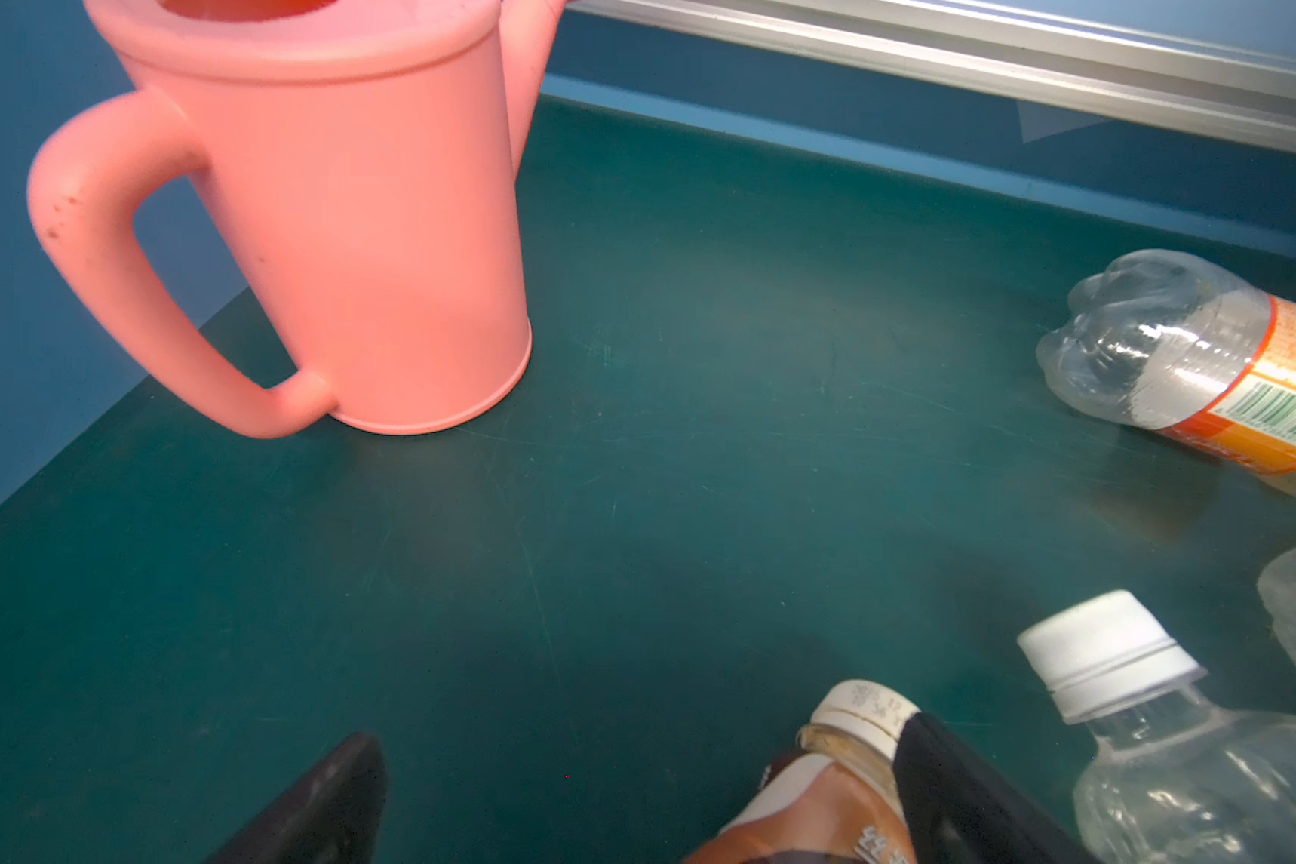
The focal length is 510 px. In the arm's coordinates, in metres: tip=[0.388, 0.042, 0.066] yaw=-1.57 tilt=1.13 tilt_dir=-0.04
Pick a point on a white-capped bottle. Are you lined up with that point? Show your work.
White-capped bottle: at (1207, 783)
Where the gripper would land if it went straight down: (612, 773)
Gap right in the picture ≈ 0.126 m
Gap up in the picture ≈ -0.007 m
Picture right, in the arm's axes = (cos(yaw), sin(yaw)) = (cos(-1.57), sin(-1.57)) = (0.001, -1.000)
Picture up, in the arm's axes = (-sin(yaw), cos(yaw)) = (1.000, 0.001)
Move = gap right × picture right + gap up × picture up = 0.126 × (0.001, -1.000) + (-0.007) × (1.000, 0.001) = (-0.007, -0.126) m
Target = tip + move = (0.388, 0.042) + (-0.007, -0.126) = (0.381, -0.084) m
Distance to move = √((-0.007)² + (-0.126)²) = 0.126 m
Lined up (within 0.02 m)? 0.126 ≥ 0.02, so no
